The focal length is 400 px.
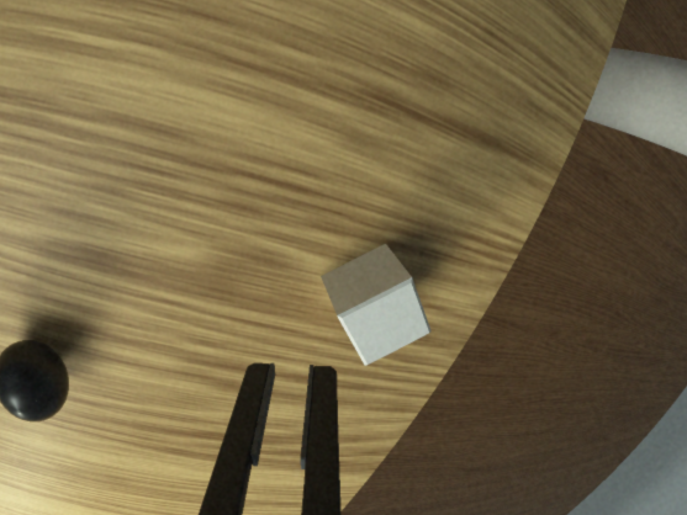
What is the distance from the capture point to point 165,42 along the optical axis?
4.71 inches

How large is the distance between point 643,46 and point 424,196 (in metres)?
1.530

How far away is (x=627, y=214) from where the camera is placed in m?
1.373

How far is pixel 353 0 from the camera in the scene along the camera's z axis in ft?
0.425

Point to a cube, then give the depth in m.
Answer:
(376,303), 0.156 m

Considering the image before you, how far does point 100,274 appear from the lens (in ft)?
0.502

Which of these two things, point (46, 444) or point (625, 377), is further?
point (625, 377)

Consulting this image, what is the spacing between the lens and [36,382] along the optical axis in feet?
0.438

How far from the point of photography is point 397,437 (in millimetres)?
262

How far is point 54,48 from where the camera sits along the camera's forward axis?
107 mm

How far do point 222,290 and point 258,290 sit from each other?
1.6 centimetres

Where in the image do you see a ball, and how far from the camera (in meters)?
(31,381), 0.132 meters

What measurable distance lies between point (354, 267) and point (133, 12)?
136 mm

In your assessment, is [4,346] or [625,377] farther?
[625,377]

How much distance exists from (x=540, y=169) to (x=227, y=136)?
151mm

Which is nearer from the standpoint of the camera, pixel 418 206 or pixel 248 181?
pixel 248 181

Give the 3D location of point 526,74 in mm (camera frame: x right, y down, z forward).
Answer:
(85, -84, 160)

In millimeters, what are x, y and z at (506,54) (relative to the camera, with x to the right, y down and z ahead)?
(73, -89, 154)

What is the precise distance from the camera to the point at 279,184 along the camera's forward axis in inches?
6.18
